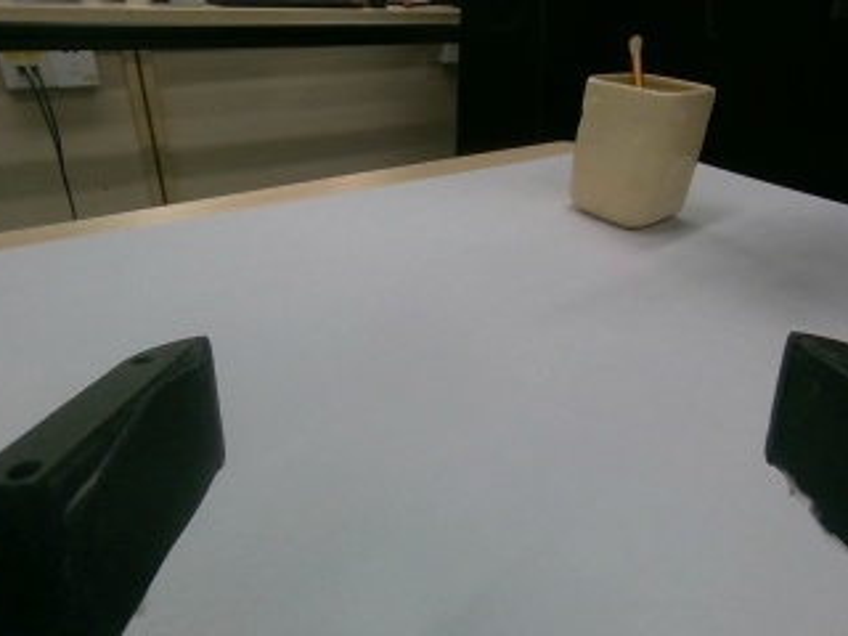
Operator: How wide is the beige cup, for grasping purposes?
A) 4.8cm
B) 9.6cm
C) 19.1cm
Robot: B
Operator: In this picture, how far from the camera is the beige cup?
A) 43.7cm
B) 68.1cm
Robot: A
